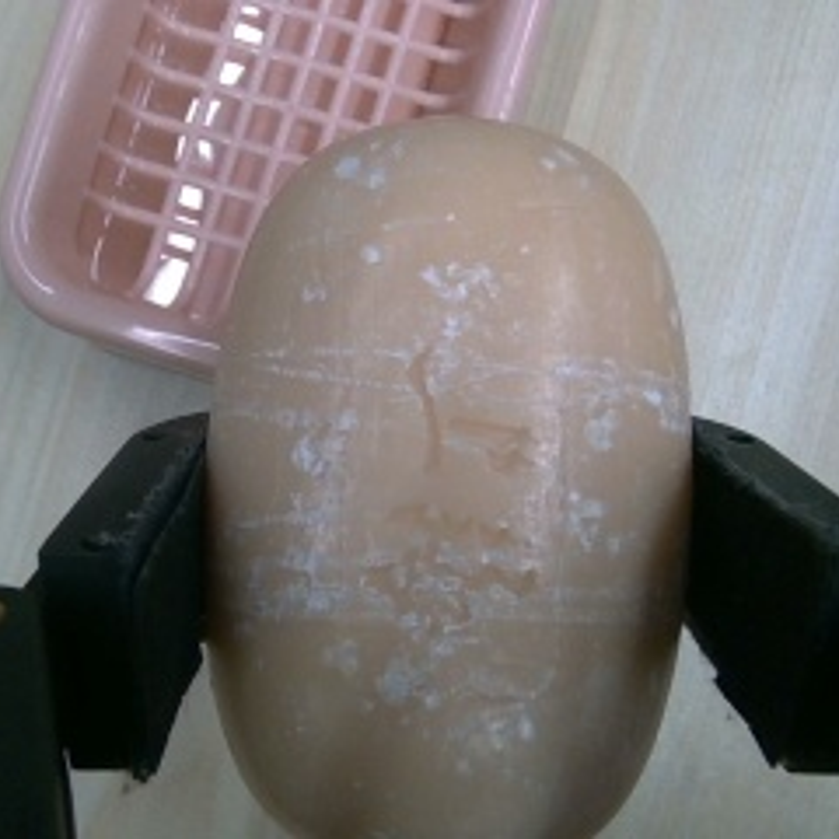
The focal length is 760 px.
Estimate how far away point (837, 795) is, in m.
0.160
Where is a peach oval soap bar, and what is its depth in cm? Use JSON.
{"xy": [449, 442], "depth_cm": 7.3}
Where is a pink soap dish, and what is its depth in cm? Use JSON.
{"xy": [197, 92], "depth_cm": 16.0}
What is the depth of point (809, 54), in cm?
16.5
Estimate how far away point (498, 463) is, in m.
0.073
